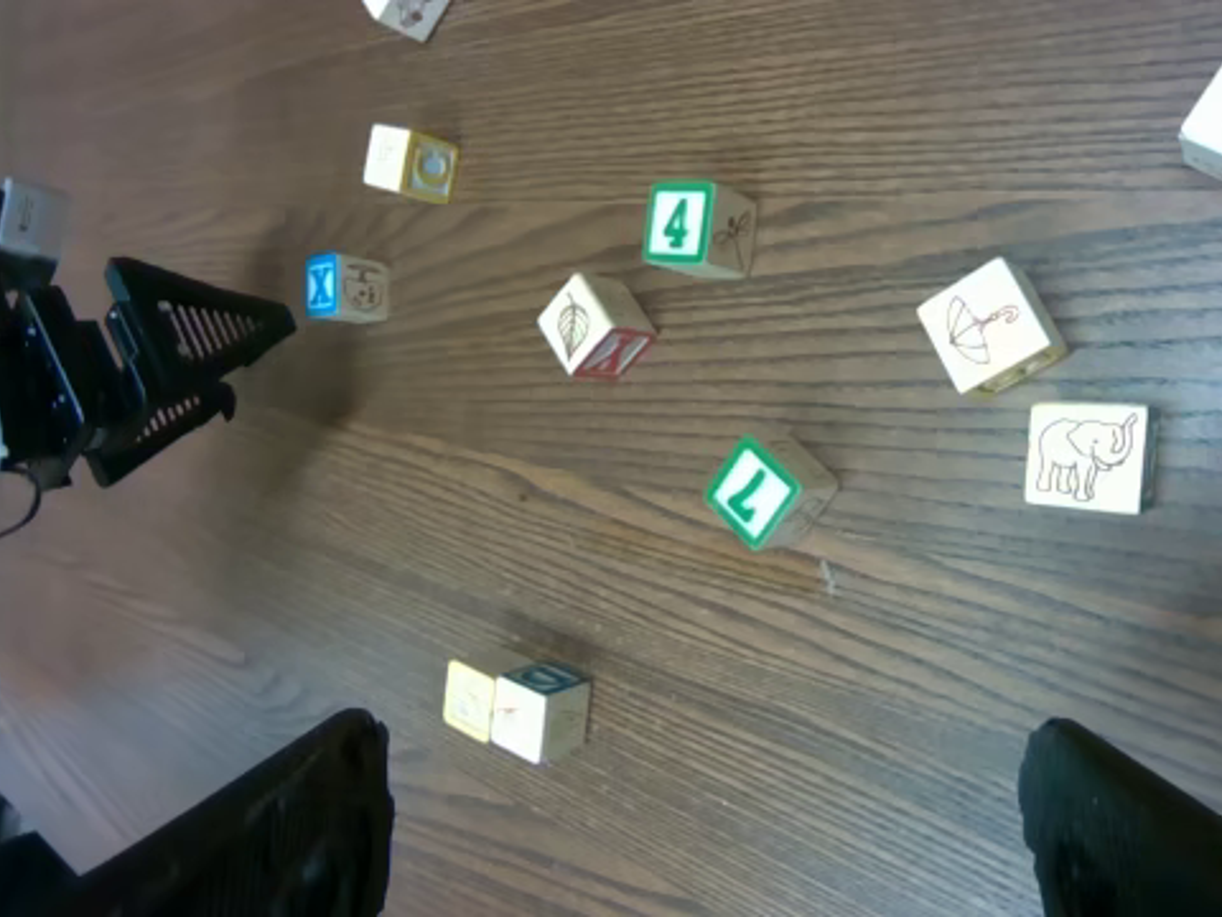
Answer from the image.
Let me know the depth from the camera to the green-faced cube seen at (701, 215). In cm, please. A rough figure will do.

30

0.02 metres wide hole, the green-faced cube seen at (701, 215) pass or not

nope

